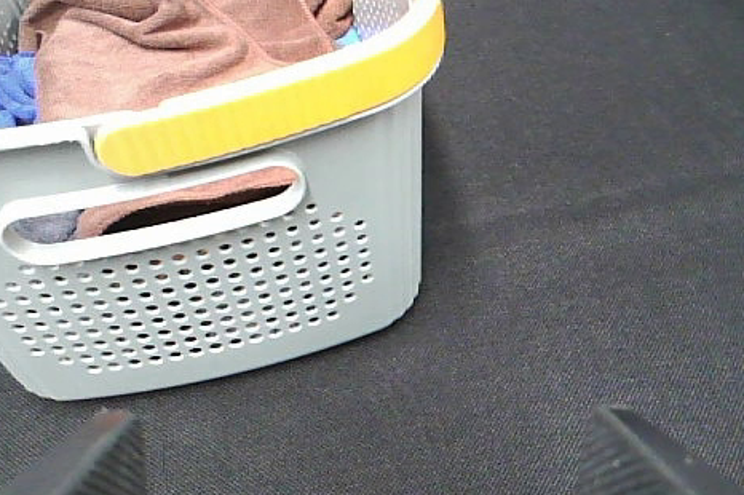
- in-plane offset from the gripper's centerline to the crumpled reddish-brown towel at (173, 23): left: 10.9 cm / up: 3.5 cm
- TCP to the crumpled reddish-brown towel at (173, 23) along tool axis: 40.6 cm
